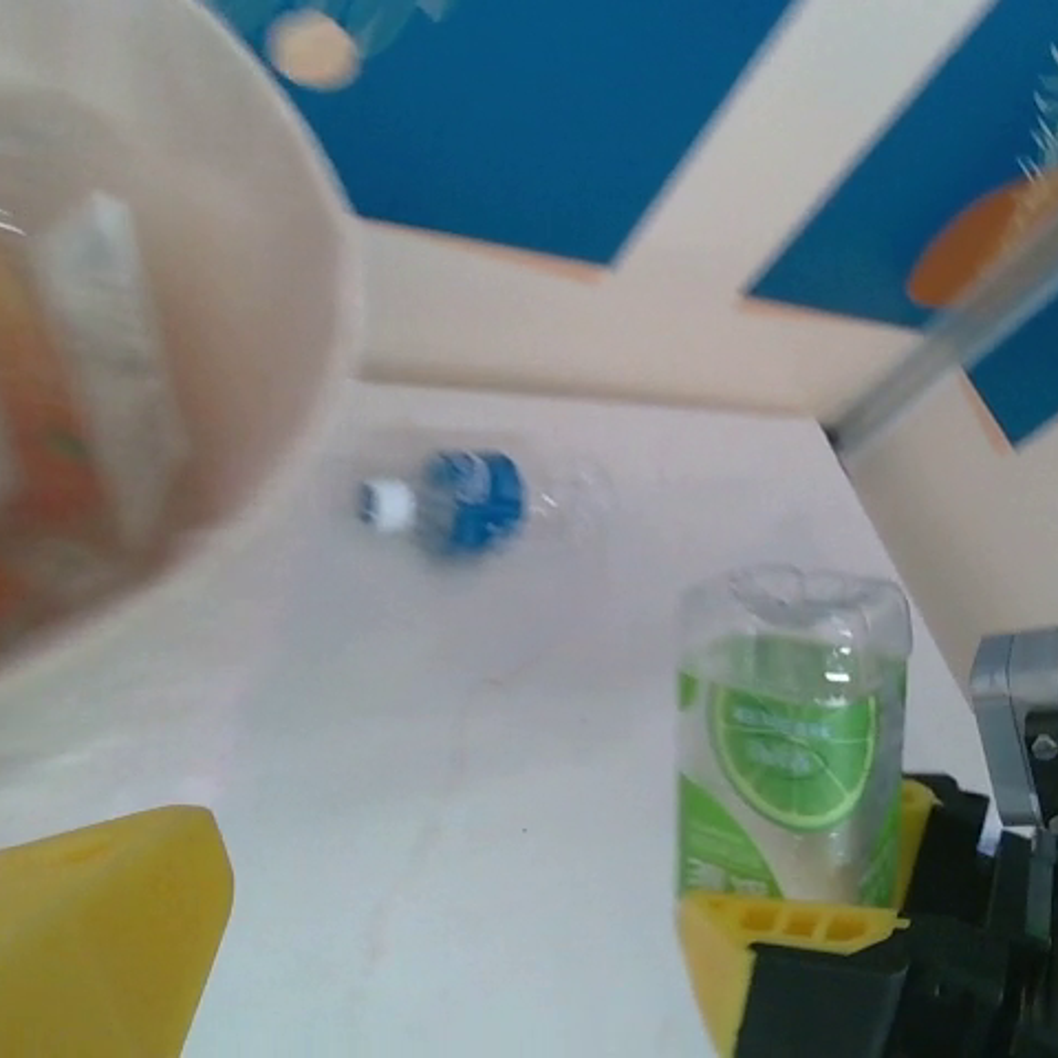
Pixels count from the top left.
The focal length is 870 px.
- From this photo, how wide is the green lime label at 796,739 in cm?
- roughly 4.2cm
- For this image, determine the depth of the green lime label at 796,739. Give it in cm.
- roughly 22.7cm
- Estimate the distance from the camera to the blue-labelled bottle at 466,497. Give it in cm.
- roughly 50.7cm
